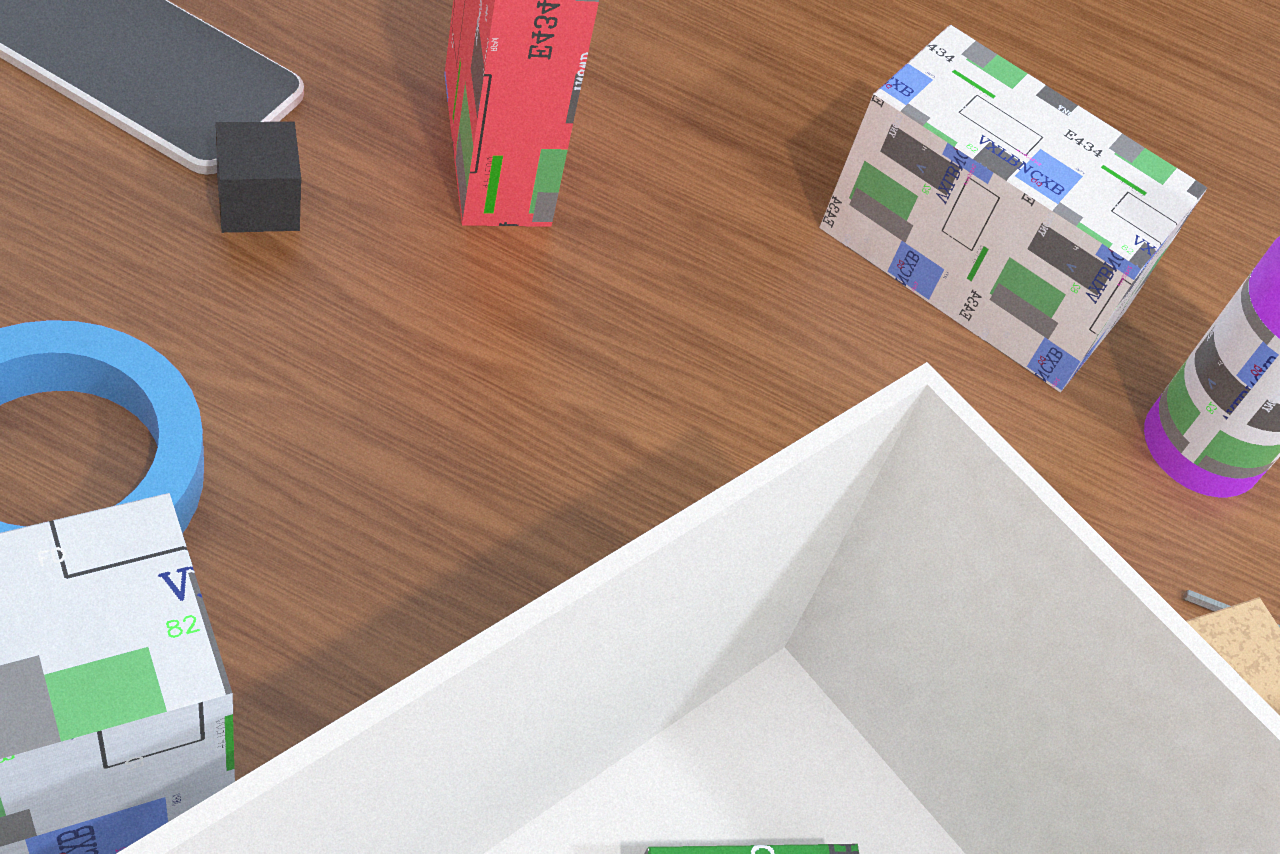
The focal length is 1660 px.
**How far into the scene is the surface at x=498, y=168, counting from the camera?
Options: 70 cm | 118 cm**
70 cm

**What's the range from the camera to the block @ x=258, y=176?
Options: 67 cm | 98 cm**
67 cm

**What's the length of the vector from the surface at x=498, y=168 to the block @ x=258, y=176?
Options: 16 cm | 27 cm | 10 cm | 6 cm**
10 cm

**Find the depth of the box @ x=1006, y=204.
Options: 69 cm | 46 cm | 21 cm | 32 cm**
69 cm

**What's the z-distance of the surface at x=518, y=540 from the camera?
Options: 182 cm | 38 cm | 107 cm | 64 cm**
64 cm

